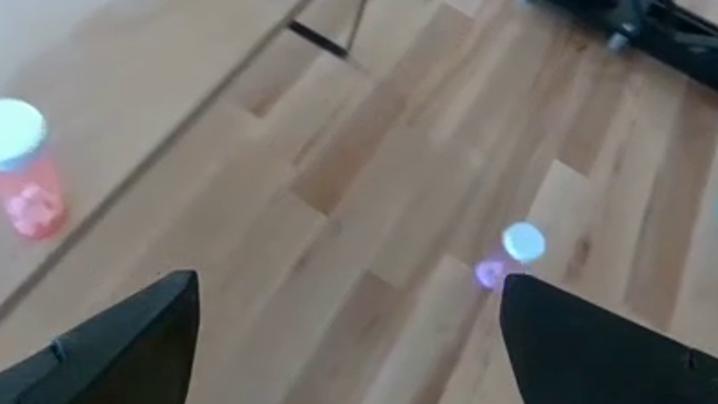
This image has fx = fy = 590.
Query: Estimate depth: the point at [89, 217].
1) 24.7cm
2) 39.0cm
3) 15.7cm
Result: 1) 24.7cm
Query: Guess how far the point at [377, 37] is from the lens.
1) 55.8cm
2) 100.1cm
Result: 1) 55.8cm
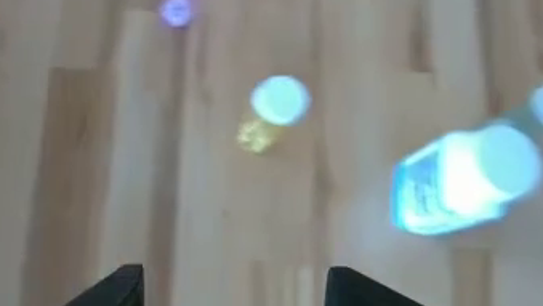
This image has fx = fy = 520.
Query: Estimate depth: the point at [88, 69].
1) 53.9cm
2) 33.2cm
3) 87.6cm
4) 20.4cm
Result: 2) 33.2cm
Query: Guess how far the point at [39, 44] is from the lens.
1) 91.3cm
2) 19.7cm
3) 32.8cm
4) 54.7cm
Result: 3) 32.8cm
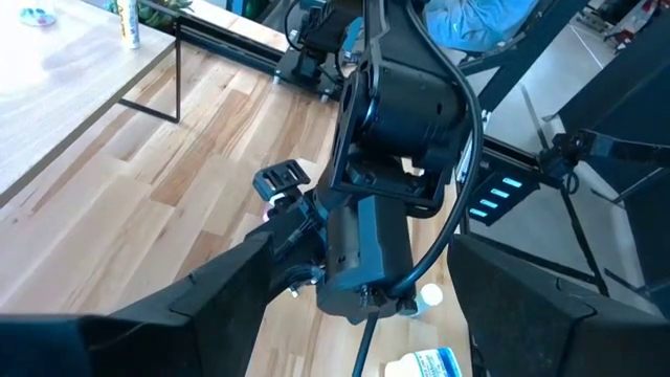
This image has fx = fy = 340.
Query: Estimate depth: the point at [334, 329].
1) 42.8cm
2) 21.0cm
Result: 1) 42.8cm
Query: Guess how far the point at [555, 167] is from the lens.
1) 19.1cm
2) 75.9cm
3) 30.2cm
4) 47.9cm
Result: 2) 75.9cm
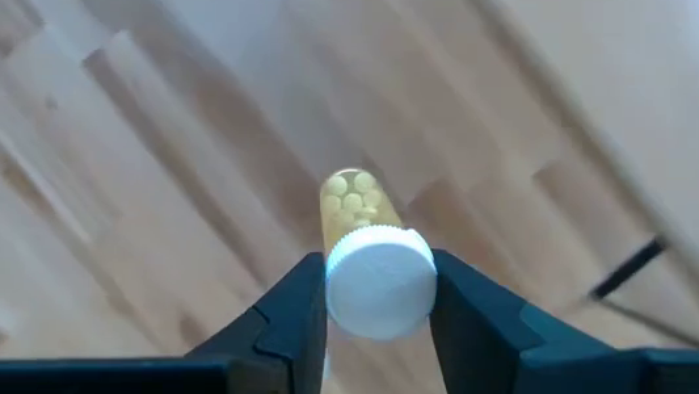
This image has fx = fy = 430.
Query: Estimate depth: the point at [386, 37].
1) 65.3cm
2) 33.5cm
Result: 2) 33.5cm
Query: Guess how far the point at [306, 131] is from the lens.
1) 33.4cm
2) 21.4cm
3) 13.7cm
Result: 1) 33.4cm
